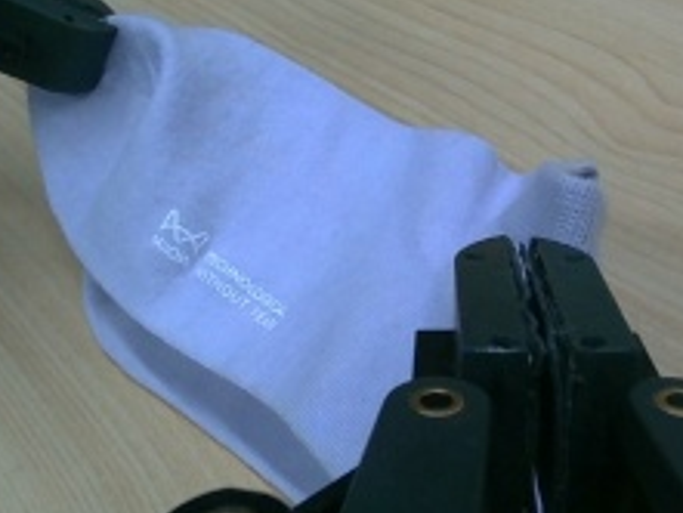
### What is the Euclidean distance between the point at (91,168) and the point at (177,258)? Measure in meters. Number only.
0.039

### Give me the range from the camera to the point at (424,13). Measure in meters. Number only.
0.270

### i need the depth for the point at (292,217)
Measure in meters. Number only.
0.178

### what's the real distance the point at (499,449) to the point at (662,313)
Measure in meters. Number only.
0.116

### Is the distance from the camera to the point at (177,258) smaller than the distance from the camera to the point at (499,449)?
nope

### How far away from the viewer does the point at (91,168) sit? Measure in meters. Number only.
0.196

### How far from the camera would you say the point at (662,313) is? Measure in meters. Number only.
0.170

